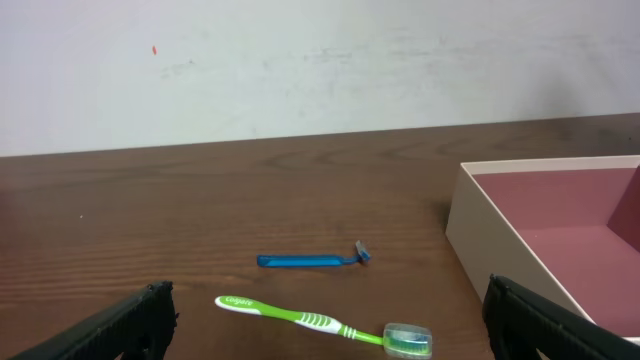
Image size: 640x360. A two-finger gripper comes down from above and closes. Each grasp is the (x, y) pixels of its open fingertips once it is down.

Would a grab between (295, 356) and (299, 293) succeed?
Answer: Yes

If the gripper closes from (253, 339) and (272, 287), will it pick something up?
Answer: Yes

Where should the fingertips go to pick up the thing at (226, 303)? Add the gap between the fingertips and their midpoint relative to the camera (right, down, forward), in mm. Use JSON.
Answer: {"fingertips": [[279, 334], [293, 303]], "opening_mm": 31, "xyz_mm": [-30, 119, 280]}

